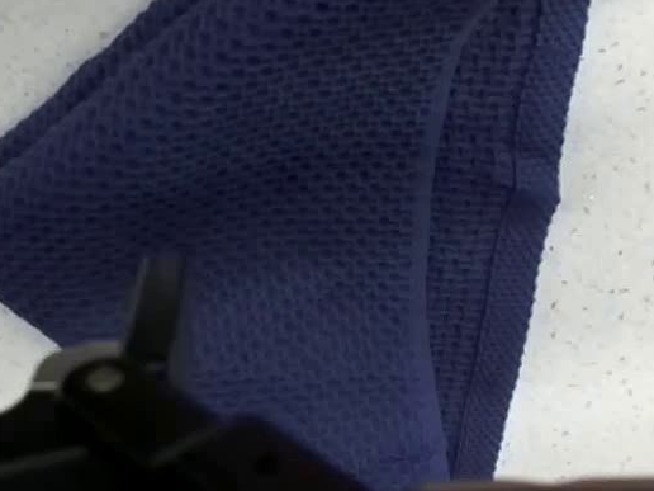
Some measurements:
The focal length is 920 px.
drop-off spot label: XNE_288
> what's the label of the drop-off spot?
XNE_288
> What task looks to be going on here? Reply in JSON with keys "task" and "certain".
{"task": "handling a cloth on a speckled surface, maybe folding or moving it", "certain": false}
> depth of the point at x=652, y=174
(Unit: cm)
31.5 cm
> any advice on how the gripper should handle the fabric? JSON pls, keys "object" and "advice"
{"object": "blue fabric", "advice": "pinch it at an edge or fold, close firmly so it doesn't slip, and lift slowly to avoid bunching"}
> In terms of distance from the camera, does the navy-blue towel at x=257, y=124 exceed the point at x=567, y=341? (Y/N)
N
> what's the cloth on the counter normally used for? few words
drying or wiping things
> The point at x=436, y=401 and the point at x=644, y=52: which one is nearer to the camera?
the point at x=644, y=52
